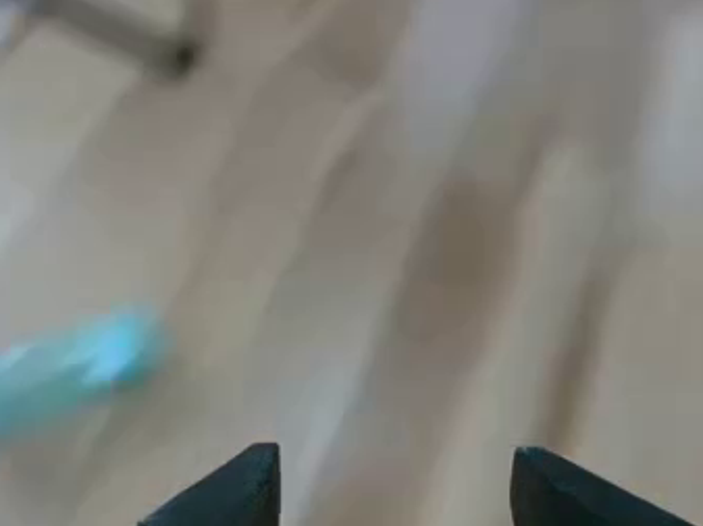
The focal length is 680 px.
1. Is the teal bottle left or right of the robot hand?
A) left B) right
A
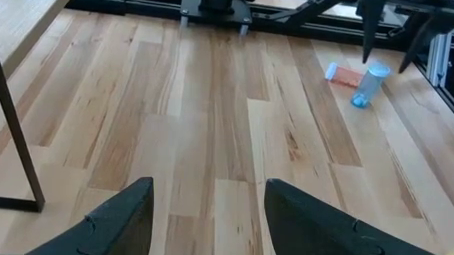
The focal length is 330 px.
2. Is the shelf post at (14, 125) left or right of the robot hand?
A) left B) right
A
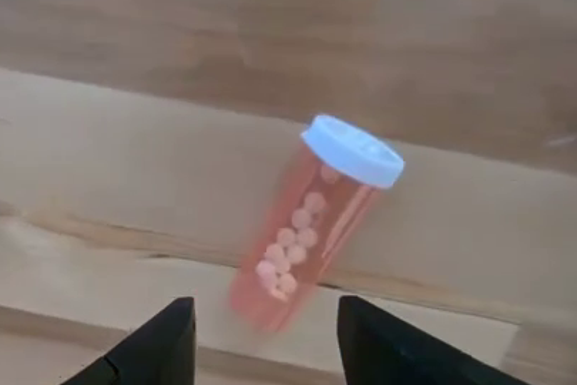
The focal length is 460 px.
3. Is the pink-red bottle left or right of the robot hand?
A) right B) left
A
